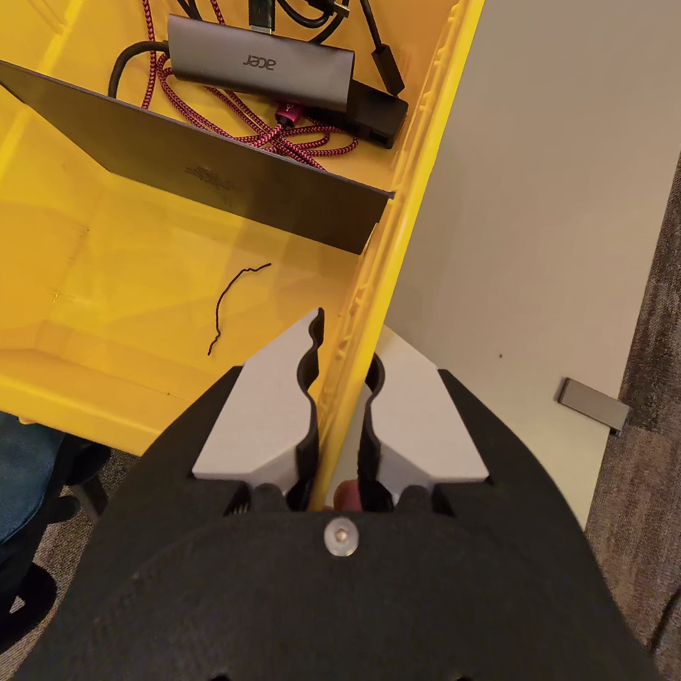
viewer distance to the spot at pixel <626, 25>: 0.219m
depth at the spot at pixel <70, 315>: 0.185m
camera-nearest of the spot at pixel <238, 202> and the spot at pixel <345, 494>: the spot at pixel <345, 494>
the spot at pixel <70, 524> range from camera: 0.815m
viewer distance to the spot at pixel <496, 157>: 0.208m
estimated 3D distance, the spot at pixel <238, 202> to the spot at pixel <70, 524>: 1.133m
depth to the spot at pixel <607, 279>: 0.202m
